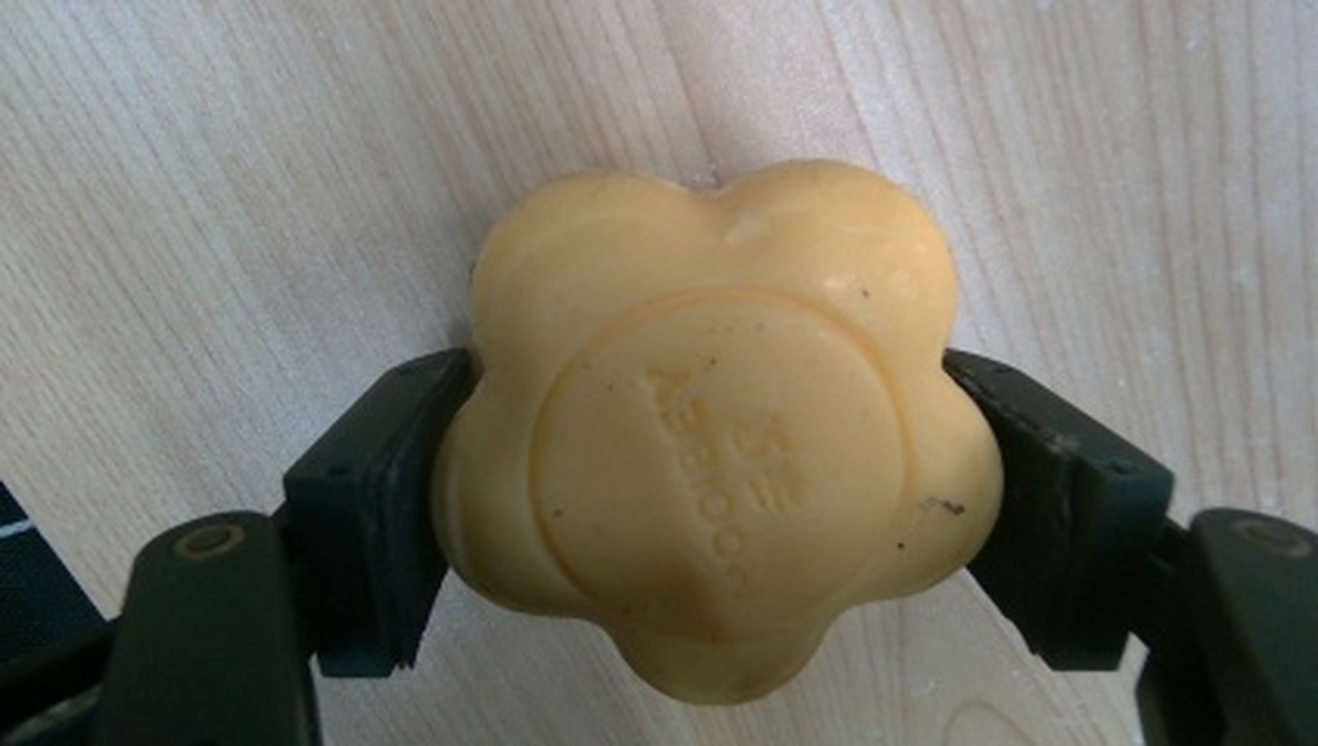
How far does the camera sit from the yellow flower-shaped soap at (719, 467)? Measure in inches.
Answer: 2.2 inches.
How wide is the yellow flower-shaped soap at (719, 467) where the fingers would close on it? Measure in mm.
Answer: 52 millimeters.
